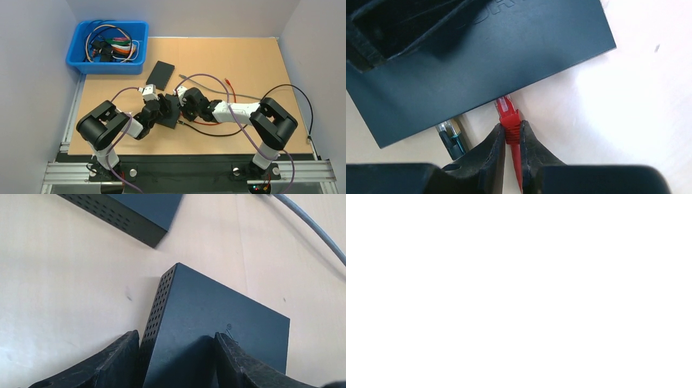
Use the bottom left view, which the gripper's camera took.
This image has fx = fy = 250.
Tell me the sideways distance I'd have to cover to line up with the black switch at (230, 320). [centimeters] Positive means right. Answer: 3.3
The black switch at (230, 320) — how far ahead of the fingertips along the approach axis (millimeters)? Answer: 10
